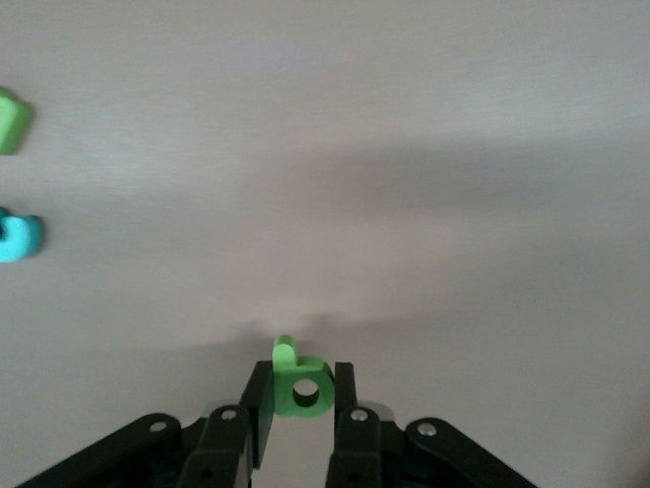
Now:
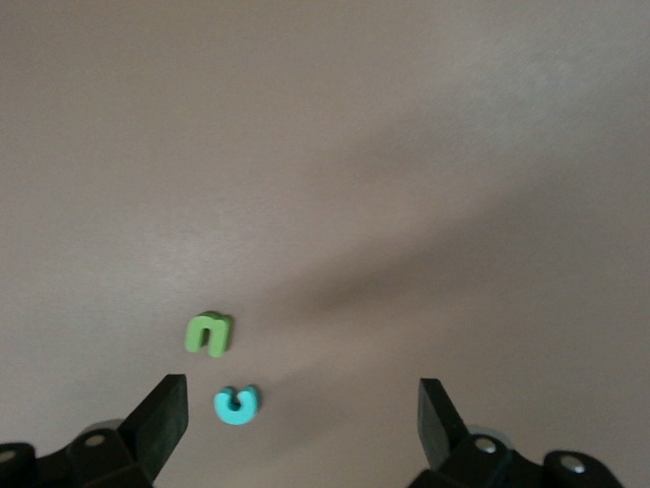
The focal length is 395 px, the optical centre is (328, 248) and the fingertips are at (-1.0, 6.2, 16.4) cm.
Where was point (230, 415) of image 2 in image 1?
out of view
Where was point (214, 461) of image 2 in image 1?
out of view
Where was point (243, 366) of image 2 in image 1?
[28, 185]
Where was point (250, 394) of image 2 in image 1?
[25, 226]
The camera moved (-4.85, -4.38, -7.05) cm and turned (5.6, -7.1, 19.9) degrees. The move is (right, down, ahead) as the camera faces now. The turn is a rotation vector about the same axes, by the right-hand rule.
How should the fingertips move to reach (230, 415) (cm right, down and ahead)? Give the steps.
In image 1: out of view, so can't triangulate
Estimated depth ~ 24.1 cm
Right of the camera = (x - centre x) * depth / focal length = (230 - 328) * 24.1 / 395 = -6.0 cm
Down from the camera = (y - centre y) * depth / focal length = (415 - 248) * 24.1 / 395 = 10.2 cm
From the fingertips = (right, down, depth) - fingertips = (-6.0, 10.2, 24.1) - (-1.0, 6.2, 16.4) = (-5.0, 4.0, 7.7) cm
Between the fingers? no
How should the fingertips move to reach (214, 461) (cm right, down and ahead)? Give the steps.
In image 1: out of view, so can't triangulate
Estimated depth ~ 25.3 cm
Right of the camera ~ -7.3 cm
Down from the camera ~ 13.8 cm
From the fingertips = (right, down, depth) - fingertips = (-7.3, 13.8, 25.3) - (-1.0, 6.2, 16.4) = (-6.3, 7.6, 8.9) cm
Between the fingers? no
